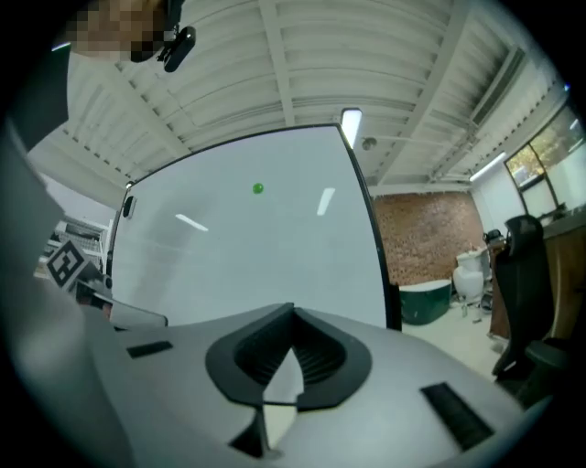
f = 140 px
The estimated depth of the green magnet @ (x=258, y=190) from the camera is 40 centimeters.
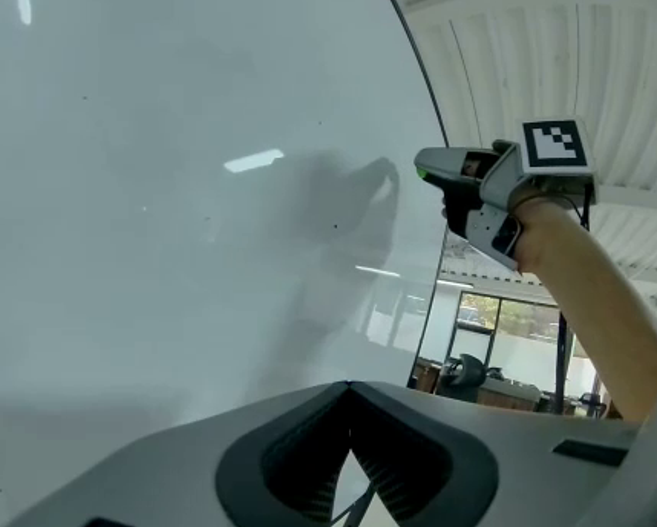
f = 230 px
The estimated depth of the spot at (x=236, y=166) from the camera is 14 centimeters.
